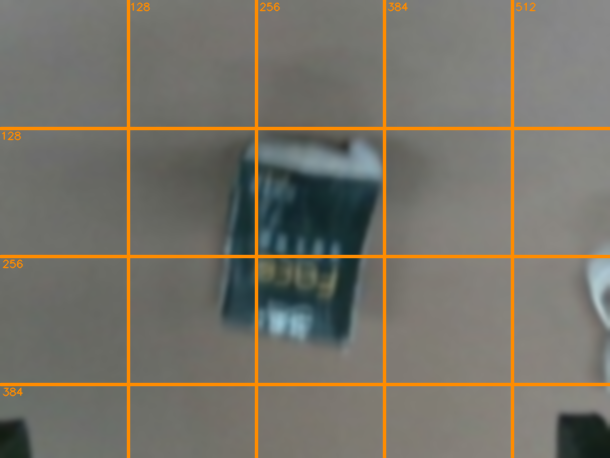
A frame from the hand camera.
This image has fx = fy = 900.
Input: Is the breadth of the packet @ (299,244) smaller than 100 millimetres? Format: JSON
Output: {"answer": true}
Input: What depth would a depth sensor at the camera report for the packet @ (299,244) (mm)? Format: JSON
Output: {"answer_mm": 355}
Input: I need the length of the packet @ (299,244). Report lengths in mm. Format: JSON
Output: {"answer_mm": 81}
